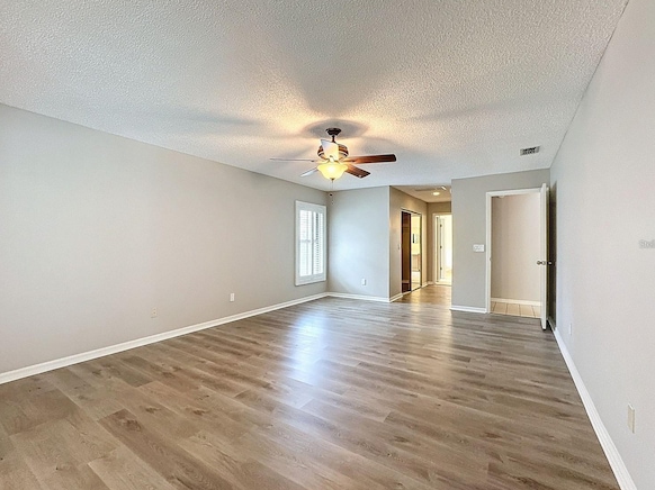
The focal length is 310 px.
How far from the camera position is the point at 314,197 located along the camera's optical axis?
270 inches

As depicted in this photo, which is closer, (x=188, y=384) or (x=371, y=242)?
(x=188, y=384)

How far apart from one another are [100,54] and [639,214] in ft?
10.5

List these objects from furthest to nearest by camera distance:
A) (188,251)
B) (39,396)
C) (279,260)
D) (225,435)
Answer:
1. (279,260)
2. (188,251)
3. (39,396)
4. (225,435)

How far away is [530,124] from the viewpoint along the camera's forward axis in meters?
3.20

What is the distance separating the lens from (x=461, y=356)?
3.39 metres

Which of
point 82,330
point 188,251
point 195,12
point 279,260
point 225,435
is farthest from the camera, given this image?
point 279,260

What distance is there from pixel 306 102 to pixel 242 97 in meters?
0.54

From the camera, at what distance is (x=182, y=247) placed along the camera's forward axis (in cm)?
423

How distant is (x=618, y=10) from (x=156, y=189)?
4.37 m

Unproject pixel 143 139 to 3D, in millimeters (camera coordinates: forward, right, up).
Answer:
(3679, -2214, 1268)

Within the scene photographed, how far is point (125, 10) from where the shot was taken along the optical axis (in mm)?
1641

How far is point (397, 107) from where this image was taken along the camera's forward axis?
2782 millimetres

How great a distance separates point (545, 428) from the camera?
209 centimetres

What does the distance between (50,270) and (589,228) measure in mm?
4776

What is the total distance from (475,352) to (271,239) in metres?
3.72

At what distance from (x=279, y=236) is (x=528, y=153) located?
413 centimetres

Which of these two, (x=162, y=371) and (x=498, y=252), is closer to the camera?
(x=162, y=371)

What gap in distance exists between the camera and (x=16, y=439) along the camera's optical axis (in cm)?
194

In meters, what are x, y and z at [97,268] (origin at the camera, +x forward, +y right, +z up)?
(3.36, -2.53, -0.25)

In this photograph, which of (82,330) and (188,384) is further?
(82,330)

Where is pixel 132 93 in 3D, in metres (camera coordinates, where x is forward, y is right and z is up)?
(2.56, -1.64, 1.27)

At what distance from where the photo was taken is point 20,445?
1.89 meters
